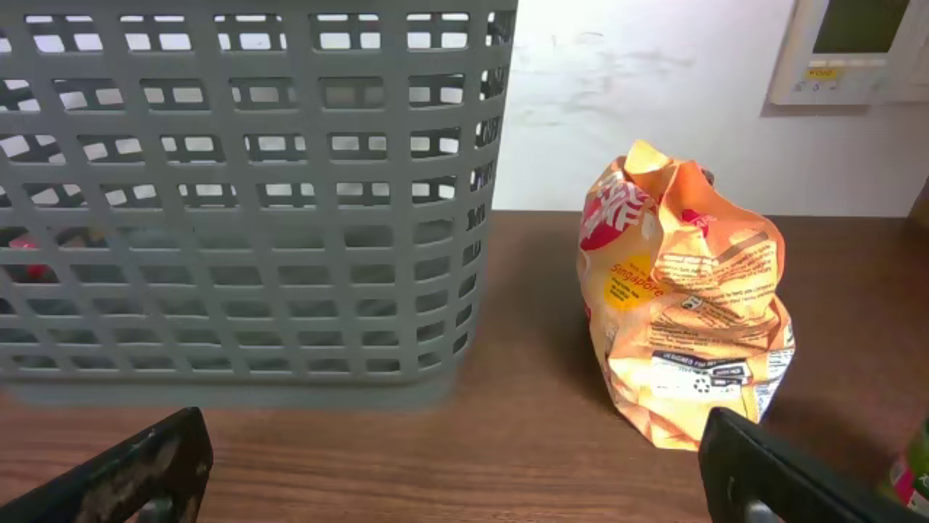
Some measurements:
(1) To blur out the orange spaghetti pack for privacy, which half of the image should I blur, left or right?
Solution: Right.
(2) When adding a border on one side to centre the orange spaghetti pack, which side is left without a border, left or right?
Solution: Left.
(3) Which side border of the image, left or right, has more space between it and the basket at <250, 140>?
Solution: Right.
